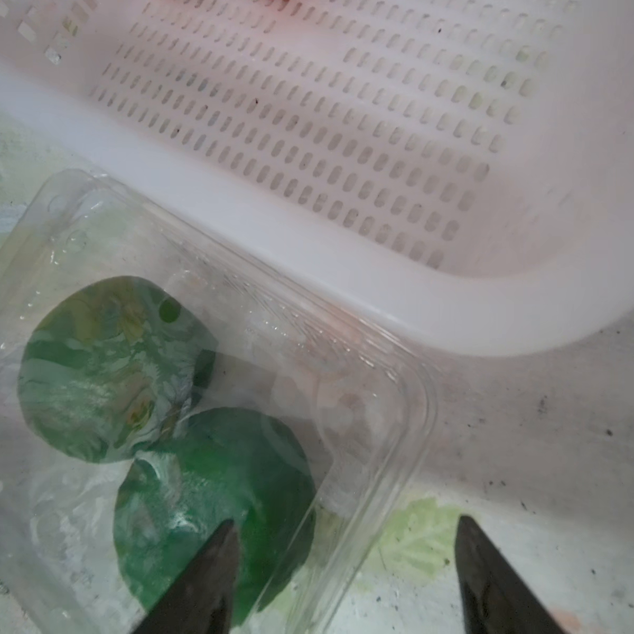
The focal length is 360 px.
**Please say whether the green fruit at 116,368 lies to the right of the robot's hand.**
No

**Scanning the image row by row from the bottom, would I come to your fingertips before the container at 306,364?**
Yes.

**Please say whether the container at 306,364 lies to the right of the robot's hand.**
No

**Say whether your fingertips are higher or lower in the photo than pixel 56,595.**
In the photo, the fingertips appear higher than pixel 56,595.

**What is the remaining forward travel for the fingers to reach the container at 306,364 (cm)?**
In the pointing direction, the distance still to close between the jaws and the container at 306,364 is 9.2 centimeters.

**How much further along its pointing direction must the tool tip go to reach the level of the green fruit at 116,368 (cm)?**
The along-axis distance from the fingertips to the green fruit at 116,368 works out to 6.0 centimeters.

